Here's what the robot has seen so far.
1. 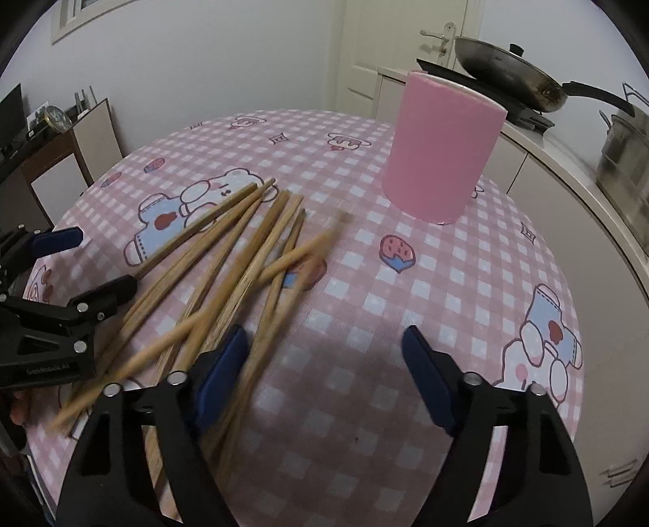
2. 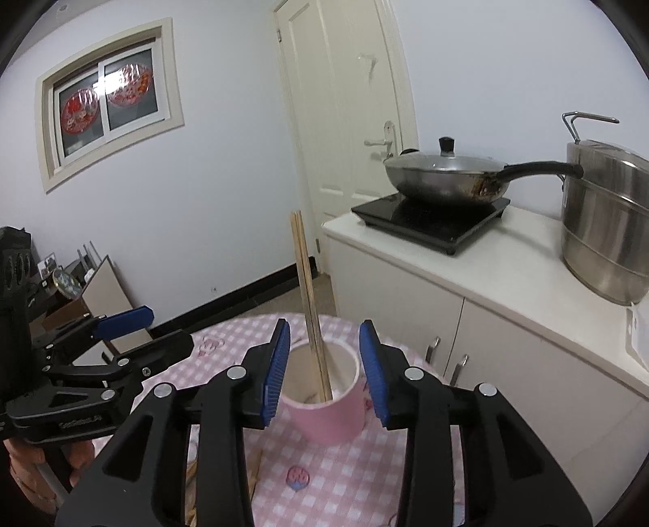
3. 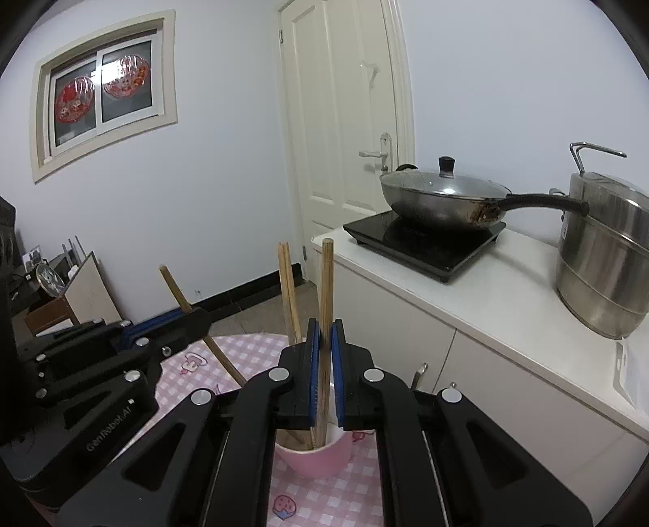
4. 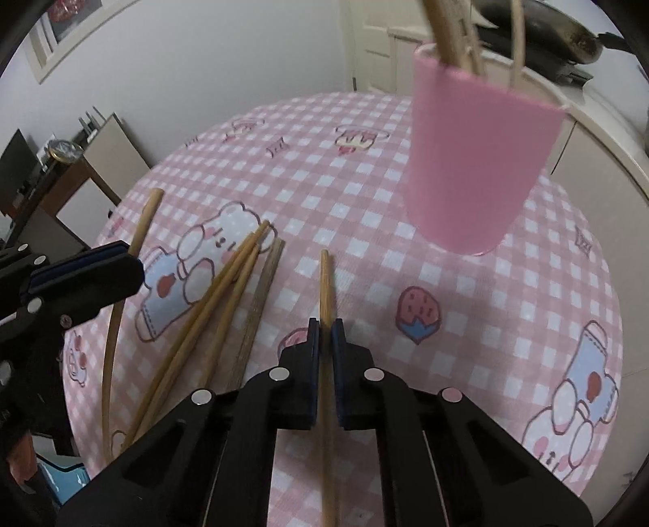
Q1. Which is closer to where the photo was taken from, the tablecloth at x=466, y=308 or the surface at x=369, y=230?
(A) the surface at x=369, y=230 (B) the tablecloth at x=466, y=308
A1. B

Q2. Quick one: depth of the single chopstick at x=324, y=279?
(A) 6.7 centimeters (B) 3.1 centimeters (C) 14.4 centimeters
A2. C

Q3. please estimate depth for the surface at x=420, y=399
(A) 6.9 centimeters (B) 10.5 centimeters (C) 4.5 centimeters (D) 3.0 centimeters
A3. A

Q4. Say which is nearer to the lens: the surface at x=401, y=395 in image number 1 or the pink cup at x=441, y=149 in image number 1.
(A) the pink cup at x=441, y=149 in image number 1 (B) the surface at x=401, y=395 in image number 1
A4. B

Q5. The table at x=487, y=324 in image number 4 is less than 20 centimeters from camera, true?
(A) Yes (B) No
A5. A

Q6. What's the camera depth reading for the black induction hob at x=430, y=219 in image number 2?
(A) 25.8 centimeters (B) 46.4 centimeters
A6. B

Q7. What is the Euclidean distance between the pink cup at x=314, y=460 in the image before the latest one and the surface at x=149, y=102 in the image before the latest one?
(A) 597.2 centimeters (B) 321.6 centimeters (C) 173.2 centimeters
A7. C

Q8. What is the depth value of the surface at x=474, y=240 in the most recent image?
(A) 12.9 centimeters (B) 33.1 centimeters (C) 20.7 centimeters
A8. A

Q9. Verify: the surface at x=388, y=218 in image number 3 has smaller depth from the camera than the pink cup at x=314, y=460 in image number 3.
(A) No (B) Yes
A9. A

